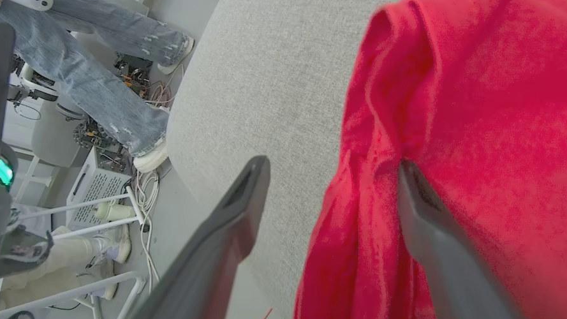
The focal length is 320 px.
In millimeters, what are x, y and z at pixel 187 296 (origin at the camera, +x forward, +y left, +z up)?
(64, 18, -26)

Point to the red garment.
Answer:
(550, 132)

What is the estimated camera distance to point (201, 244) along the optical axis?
0.07 m

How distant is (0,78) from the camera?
0.18 m

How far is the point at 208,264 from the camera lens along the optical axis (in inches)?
2.77

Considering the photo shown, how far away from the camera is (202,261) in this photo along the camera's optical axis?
2.78 inches

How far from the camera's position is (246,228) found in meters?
0.08

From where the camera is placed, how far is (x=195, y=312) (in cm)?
6.3

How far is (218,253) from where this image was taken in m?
0.07

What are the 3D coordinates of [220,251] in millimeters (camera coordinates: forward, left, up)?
(74, 14, -21)

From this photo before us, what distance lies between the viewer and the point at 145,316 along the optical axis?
0.06 metres
